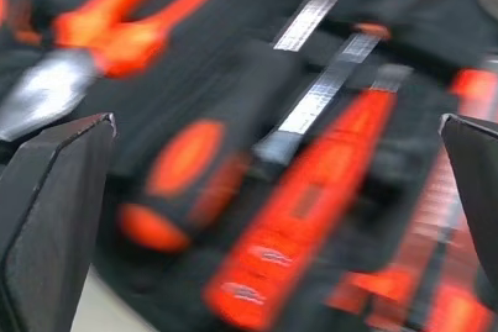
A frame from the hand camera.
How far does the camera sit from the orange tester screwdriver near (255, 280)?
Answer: 0.146 metres
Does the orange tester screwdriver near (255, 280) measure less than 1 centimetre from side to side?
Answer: no
